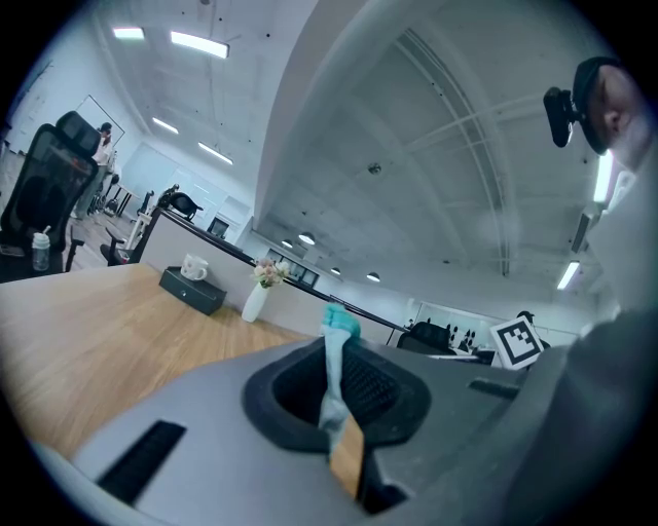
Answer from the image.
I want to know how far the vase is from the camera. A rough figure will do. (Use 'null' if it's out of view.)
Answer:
Maybe 0.6 metres.
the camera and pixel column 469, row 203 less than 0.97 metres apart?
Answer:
no
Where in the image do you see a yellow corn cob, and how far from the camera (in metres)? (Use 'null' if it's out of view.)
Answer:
null
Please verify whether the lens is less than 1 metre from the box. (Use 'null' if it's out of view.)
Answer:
yes
